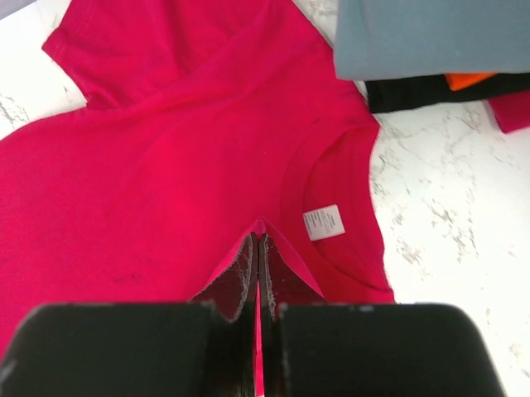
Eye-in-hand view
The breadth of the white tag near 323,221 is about 3.0 cm.
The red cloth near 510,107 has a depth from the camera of 23.7 cm.
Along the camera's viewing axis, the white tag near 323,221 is 27.7 cm out.
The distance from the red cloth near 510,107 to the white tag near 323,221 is 16.2 cm.
